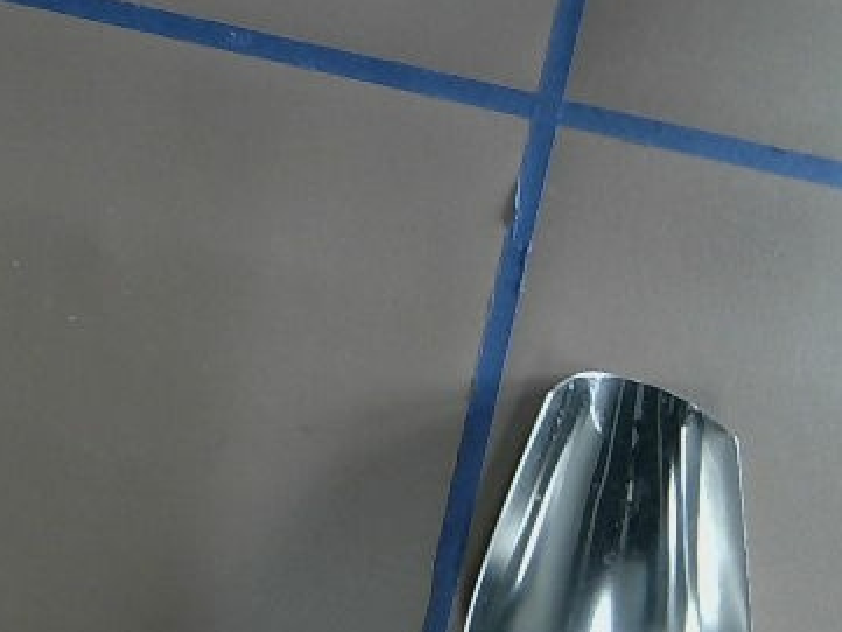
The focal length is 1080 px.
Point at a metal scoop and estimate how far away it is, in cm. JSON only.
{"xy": [607, 623], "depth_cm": 37.7}
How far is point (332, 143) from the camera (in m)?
0.407
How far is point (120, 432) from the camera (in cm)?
40.1
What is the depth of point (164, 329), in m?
0.403
